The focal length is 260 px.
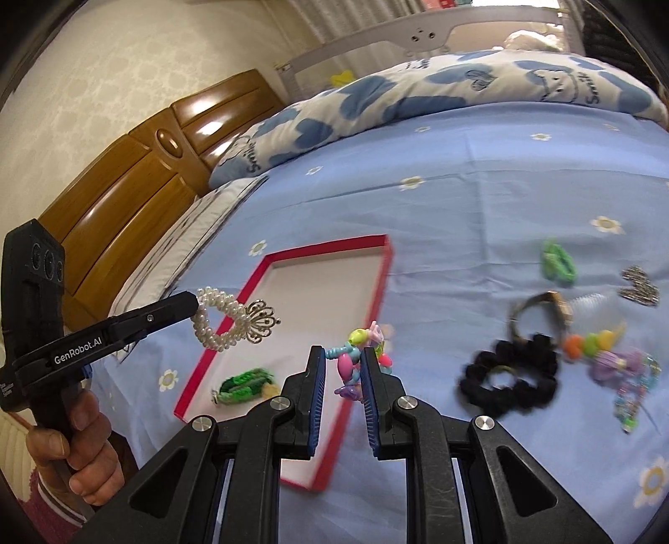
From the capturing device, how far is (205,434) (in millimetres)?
61

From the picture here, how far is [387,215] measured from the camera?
1.253 ft

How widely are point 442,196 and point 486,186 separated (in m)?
0.075

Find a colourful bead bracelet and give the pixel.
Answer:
[356, 356]

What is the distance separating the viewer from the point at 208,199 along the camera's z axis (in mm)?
830

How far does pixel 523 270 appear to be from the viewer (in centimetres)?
21.9

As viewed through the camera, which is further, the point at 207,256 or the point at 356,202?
the point at 207,256

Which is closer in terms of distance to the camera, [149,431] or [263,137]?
[149,431]

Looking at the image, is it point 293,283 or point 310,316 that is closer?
point 310,316

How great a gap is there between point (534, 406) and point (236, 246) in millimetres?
607

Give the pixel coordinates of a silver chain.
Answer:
(639, 287)

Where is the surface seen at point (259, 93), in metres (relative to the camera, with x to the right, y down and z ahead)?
(-0.517, -1.245, 1.253)

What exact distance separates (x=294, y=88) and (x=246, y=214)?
4.317 ft

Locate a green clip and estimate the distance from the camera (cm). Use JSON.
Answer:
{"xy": [558, 260], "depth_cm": 18.9}

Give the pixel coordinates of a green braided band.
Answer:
(245,384)

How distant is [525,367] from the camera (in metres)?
0.155

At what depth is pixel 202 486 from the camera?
0.045m

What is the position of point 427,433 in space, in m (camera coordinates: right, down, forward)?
(0.026, 0.043, 0.064)

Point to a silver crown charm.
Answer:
(232,320)

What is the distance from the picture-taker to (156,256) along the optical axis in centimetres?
68.0

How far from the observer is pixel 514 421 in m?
0.139

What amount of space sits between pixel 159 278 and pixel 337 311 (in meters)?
0.564

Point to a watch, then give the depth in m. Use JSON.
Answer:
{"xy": [539, 312], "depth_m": 0.185}
